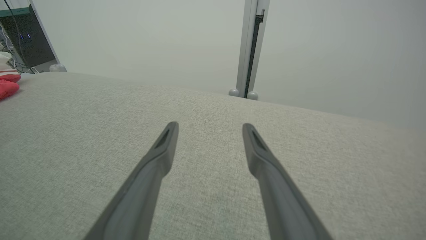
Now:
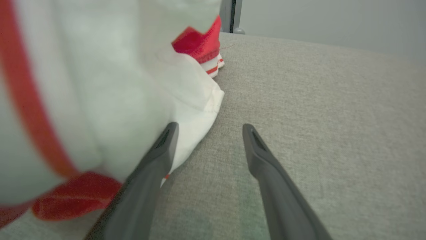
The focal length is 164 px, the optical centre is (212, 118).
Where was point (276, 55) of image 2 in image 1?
[289, 121]
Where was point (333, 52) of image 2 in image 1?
[337, 121]
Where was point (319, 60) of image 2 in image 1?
[326, 128]
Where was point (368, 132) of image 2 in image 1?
[372, 193]
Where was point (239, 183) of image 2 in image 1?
[266, 229]
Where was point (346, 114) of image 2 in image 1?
[352, 176]
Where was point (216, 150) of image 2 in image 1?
[246, 198]
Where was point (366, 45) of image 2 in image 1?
[368, 111]
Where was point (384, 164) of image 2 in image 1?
[387, 221]
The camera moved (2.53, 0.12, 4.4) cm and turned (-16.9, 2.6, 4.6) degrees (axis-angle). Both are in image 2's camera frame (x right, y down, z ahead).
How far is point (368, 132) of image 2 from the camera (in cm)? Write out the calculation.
In image 1: (372, 193)
Lens distortion: too large to triangulate
Depth by eye ≈ 13.4 cm
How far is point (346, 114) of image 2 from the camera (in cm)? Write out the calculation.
In image 1: (352, 176)
Lens distortion: too large to triangulate
Depth by eye ≈ 14.5 cm
